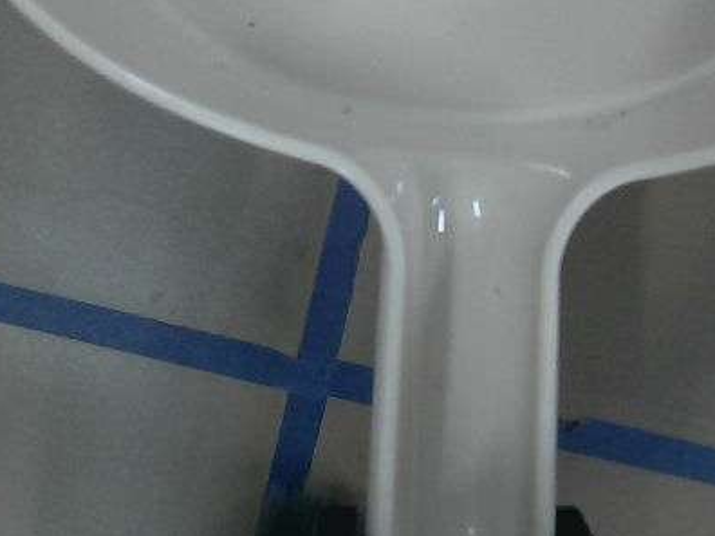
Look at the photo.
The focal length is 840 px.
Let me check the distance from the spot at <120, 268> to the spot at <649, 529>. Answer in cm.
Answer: 15.1 cm
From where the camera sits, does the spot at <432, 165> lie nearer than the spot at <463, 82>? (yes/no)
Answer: Yes
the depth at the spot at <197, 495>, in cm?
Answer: 21.8 cm
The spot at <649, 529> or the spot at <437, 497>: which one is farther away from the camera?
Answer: The spot at <649, 529>
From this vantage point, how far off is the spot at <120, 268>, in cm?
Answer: 21.0 cm
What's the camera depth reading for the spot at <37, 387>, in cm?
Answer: 21.6 cm
